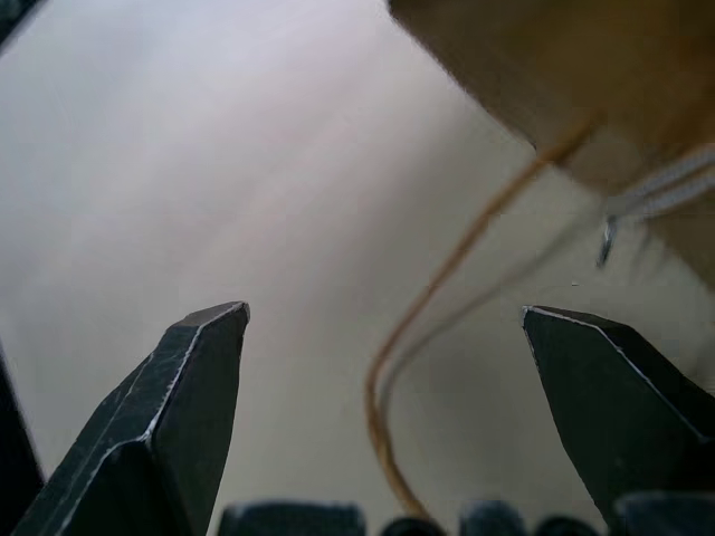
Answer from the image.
<question>Which is farther out, point (218, 342) or point (111, 459)? Tell me briefly.</question>
<answer>Point (218, 342), by depth.</answer>
<question>What is the distance between point (578, 438) and point (579, 325), measured point to point (centimeters)? Round it. Tell me briefly.</question>
<answer>I get 2 cm.</answer>
<question>For this image, determine the depth of point (559, 331). Measure in centimeters. Round it. Tell me briefly.</question>
<answer>It's about 9 cm away.</answer>
<question>Looking at this photo, what's the depth of point (549, 388) (centimeters)? Round it. Tell me briefly.</question>
<answer>It's about 9 cm away.</answer>
<question>What distance separates point (237, 346) from the camera (centimeters)? Round it. Tell me briefly.</question>
<answer>The depth is 9 cm.</answer>
<question>Point (579, 325): less than 4 cm from camera?</question>
<answer>No</answer>
<question>Give me the direct distance from point (559, 331) to point (218, 342). Measure in centimeters. Round it. Tell me briefly.</question>
<answer>About 7 cm apart.</answer>
